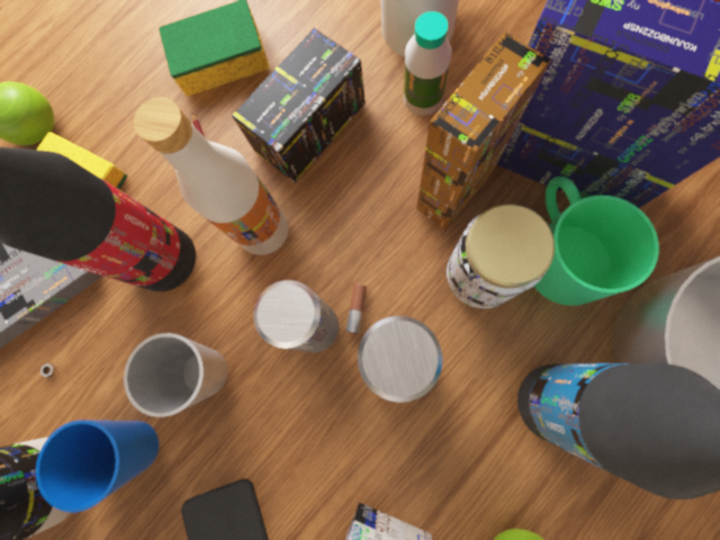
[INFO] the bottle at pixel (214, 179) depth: 335 millimeters
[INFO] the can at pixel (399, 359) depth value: 344 millimeters
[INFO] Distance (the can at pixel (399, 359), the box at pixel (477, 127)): 179 millimeters
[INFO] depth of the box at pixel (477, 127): 313 millimeters
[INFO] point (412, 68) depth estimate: 446 millimeters
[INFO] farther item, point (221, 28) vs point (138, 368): Point (221, 28)
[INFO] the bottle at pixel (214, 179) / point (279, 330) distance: 124 millimeters
